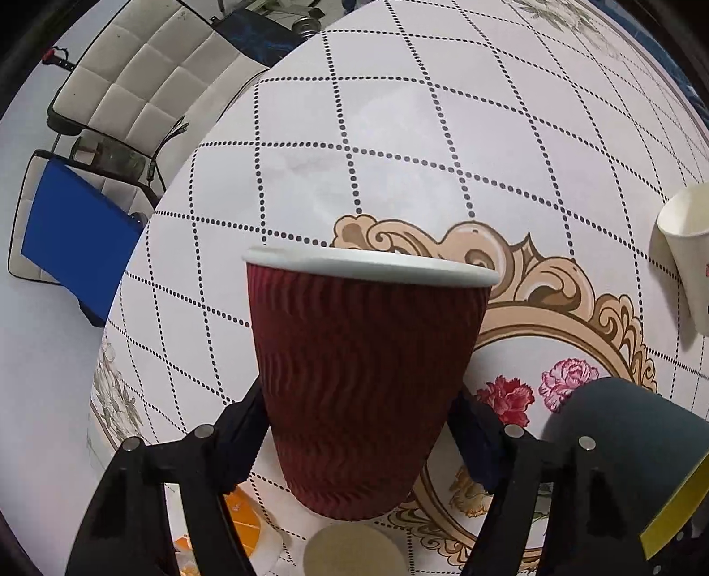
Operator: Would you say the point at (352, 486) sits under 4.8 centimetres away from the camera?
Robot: No.
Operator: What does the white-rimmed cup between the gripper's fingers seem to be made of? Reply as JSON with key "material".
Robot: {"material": "paper"}
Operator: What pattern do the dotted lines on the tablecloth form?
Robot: a diamond-like grid
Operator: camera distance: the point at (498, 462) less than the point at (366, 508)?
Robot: Yes.
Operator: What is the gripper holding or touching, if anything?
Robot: a dark red paper cup
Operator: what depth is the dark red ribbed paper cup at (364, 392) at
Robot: The dark red ribbed paper cup at (364, 392) sits about 6.7 centimetres away.
